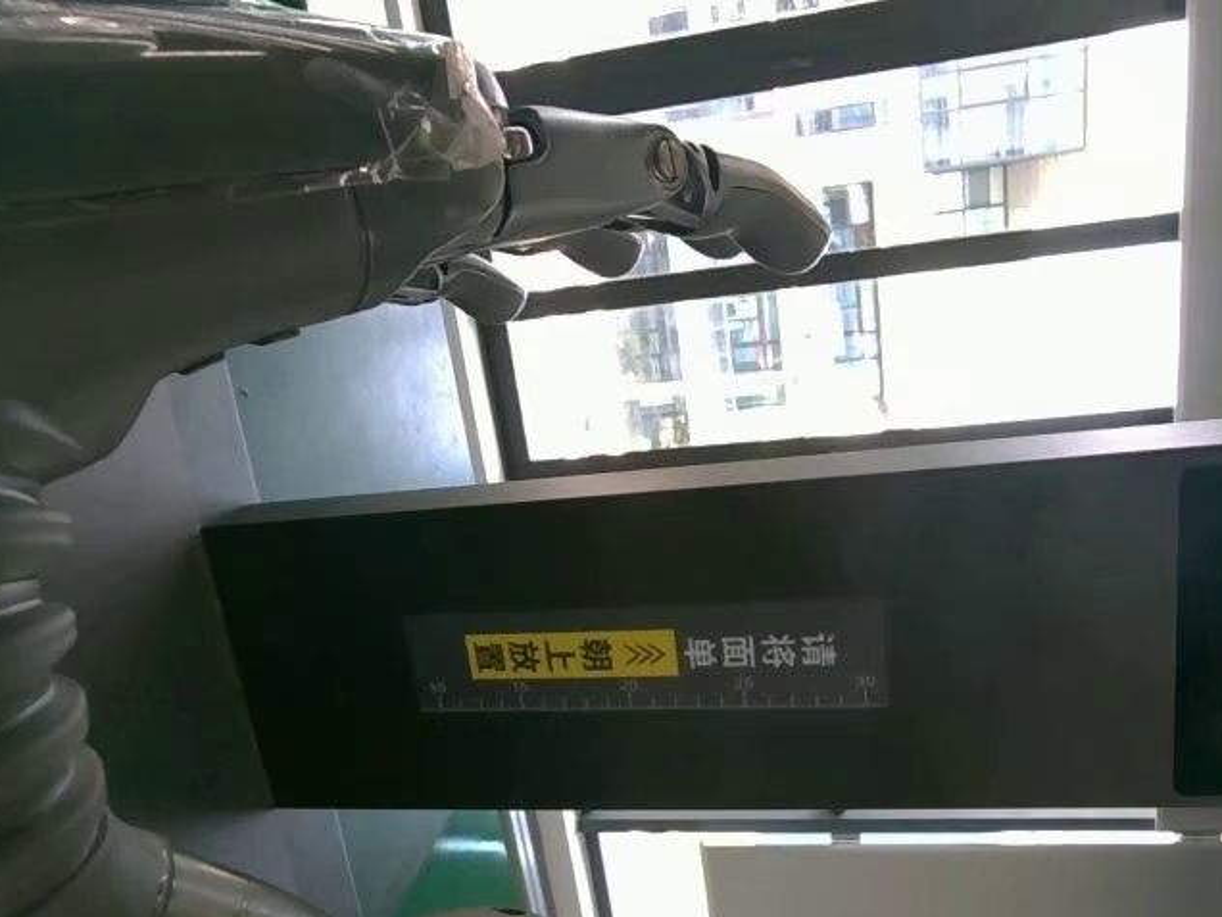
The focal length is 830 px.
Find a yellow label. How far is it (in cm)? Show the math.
Position in the image: (552, 654)
Edges: (468, 658), (677, 652)
Apparent size = sqrt((677 - 468)**2 + (658 - 652)**2) = 209 px
Real size ~ 9.3 cm
Depth = focal length * real size / apparent size = 830 * 9.3 / 209 = 36.9 cm
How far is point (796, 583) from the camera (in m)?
0.33
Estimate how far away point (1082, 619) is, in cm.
31.7
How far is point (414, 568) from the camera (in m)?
0.36
